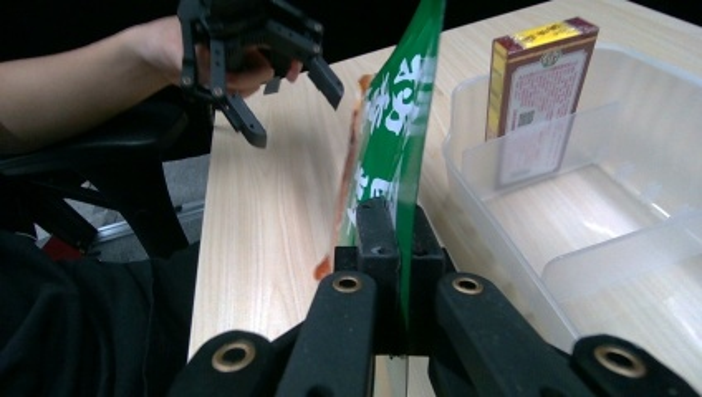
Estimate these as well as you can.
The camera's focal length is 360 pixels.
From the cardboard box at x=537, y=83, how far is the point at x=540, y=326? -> 16.0 cm
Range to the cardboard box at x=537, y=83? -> 24.4 cm
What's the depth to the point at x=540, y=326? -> 22.4 cm
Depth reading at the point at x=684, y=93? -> 22.9 cm
